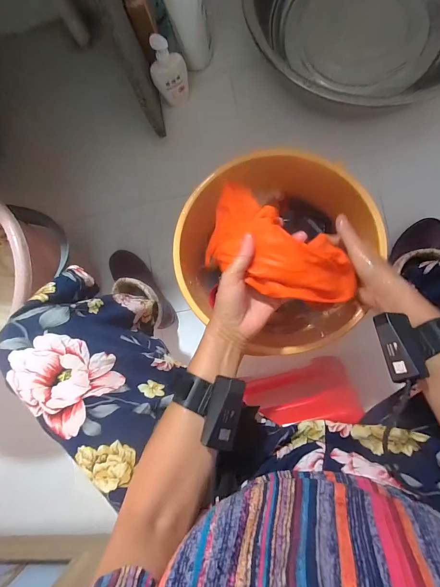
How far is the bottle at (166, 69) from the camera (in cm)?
72.5
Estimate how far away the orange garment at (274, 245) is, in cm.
38.9
